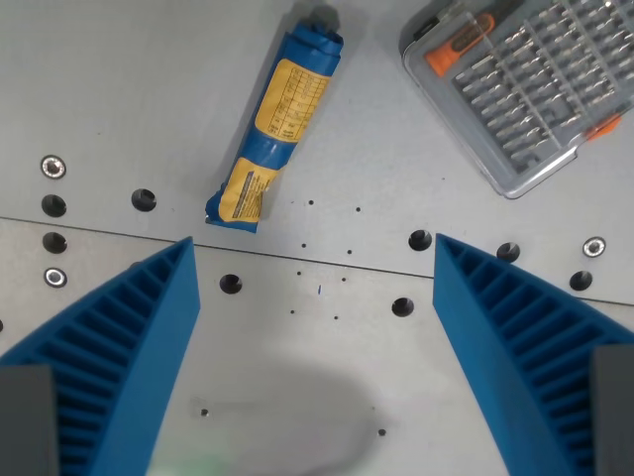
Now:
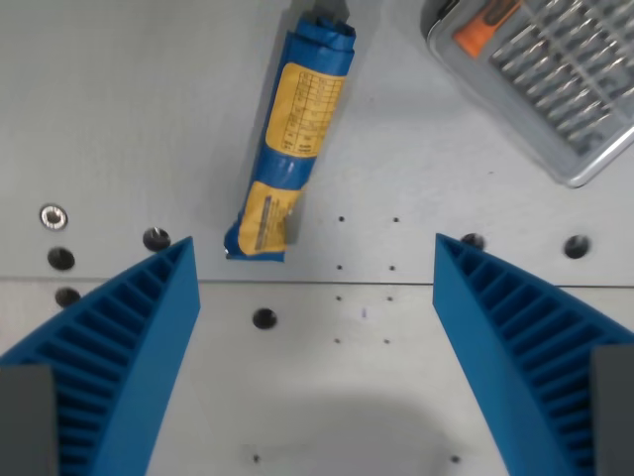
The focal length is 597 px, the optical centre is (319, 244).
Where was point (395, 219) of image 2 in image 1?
[358, 208]
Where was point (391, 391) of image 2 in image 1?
[336, 363]
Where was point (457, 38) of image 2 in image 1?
[427, 58]
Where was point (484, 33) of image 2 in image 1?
[451, 57]
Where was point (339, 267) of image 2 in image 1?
[303, 245]
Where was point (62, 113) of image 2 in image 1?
[76, 74]
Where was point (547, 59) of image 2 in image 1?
[500, 86]
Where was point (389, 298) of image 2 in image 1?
[343, 279]
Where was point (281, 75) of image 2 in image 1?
[276, 68]
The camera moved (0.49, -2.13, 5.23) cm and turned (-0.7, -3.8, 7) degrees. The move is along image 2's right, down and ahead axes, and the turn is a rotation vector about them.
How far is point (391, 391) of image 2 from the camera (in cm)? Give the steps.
Match in image 1: (336, 363)
Lens distortion: small
With the camera's turn undone = (336, 363) rotated by (0.7, 3.8, -7) degrees = (390, 351)
Disparity in y = 351 − 391 = -40 px
Pixels from centre = 351 − 244 = 107 px
Depth = (focal length × move down − pixels from centre × move ahead) / disparity = (597 × (-2.13) − 107 × 5.23) / (-40) = (-1271.61 − 559.61) / (-40) = -1831.22 / (-40) = 45.8 cm
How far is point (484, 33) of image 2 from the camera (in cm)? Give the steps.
Match in image 1: (451, 57)
Lens distortion: small
With the camera's turn undone = (451, 57) rotated by (0.7, 3.8, -7) degrees = (469, 28)
Disparity in x = 469 − 484 = -15 px
Pixels from centre = 469 − 319 = 150 px
Depth = (focal length × move right − pixels from centre × move ahead) / disparity = (597 × 0.49 − 150 × 5.23) / (-15) = (292.53 − 784.5) / (-15) = -491.97 / (-15) = 32.8 cm
